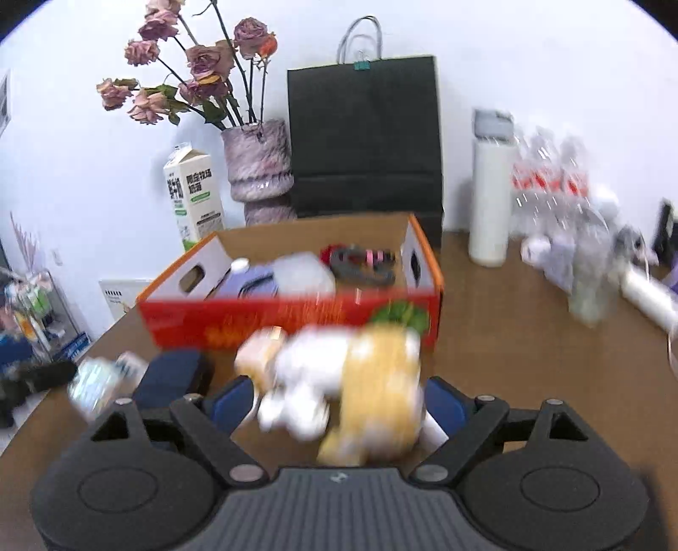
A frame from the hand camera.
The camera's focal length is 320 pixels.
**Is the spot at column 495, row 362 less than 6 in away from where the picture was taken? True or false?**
False.

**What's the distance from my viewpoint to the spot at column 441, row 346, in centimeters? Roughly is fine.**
31 cm.

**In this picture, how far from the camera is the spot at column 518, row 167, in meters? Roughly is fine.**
0.47 m.

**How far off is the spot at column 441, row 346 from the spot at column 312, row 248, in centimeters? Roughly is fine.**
27 cm.

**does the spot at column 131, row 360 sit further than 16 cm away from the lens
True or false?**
True.

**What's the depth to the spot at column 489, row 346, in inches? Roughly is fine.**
12 in.

